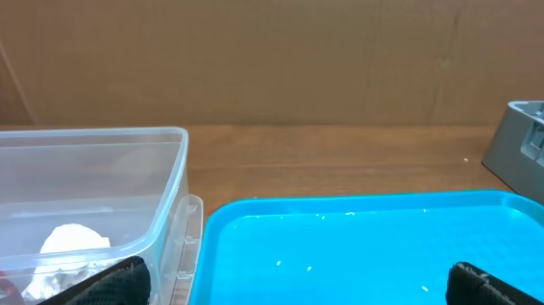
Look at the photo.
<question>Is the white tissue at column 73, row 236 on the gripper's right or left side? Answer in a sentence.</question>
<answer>With respect to the fingers, the white tissue at column 73, row 236 is located on the left.</answer>
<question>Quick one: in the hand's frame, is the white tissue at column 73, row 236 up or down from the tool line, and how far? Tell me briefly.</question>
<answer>Shift 4.2 inches down.</answer>
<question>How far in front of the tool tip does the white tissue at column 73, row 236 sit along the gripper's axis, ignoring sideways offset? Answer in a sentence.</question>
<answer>Along where the gripper points, the separation between its tips and the white tissue at column 73, row 236 is 5.7 inches.</answer>
